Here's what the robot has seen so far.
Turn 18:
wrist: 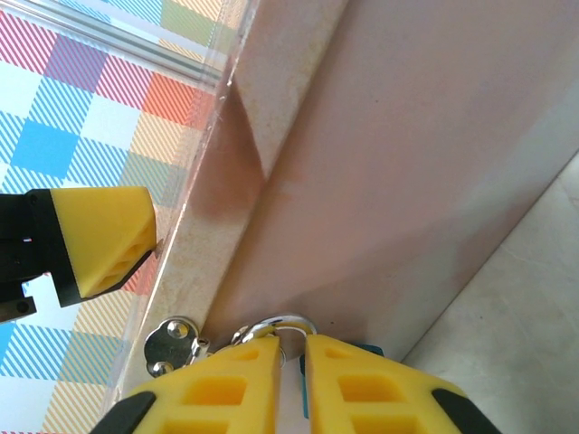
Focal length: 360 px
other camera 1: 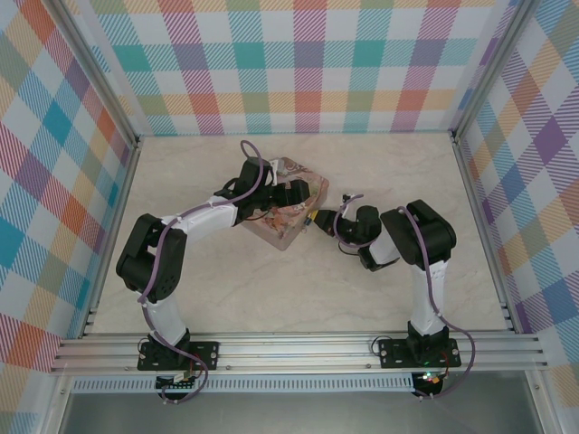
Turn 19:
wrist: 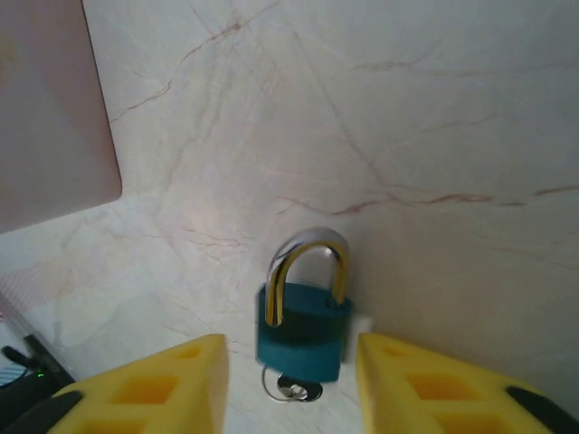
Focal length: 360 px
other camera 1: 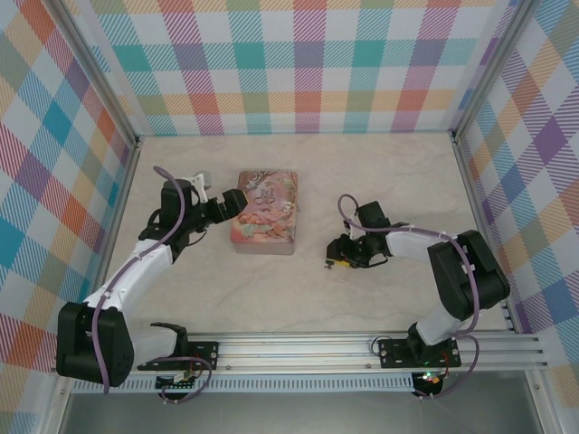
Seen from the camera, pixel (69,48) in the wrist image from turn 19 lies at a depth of 13 centimetres.
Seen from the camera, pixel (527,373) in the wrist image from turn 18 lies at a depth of 8 centimetres.
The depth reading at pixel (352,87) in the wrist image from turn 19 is 7 centimetres.
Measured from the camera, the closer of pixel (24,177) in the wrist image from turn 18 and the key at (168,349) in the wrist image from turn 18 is the key at (168,349) in the wrist image from turn 18.
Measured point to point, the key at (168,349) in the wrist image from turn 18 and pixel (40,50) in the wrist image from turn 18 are 78 centimetres apart.
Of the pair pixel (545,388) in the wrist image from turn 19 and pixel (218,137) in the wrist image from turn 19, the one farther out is pixel (218,137) in the wrist image from turn 19.
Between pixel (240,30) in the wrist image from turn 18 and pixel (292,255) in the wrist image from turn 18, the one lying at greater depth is pixel (292,255) in the wrist image from turn 18.
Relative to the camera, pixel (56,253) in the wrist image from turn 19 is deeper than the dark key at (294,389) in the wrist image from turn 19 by 16 centimetres.
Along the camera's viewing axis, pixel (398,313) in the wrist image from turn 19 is 9 centimetres out.
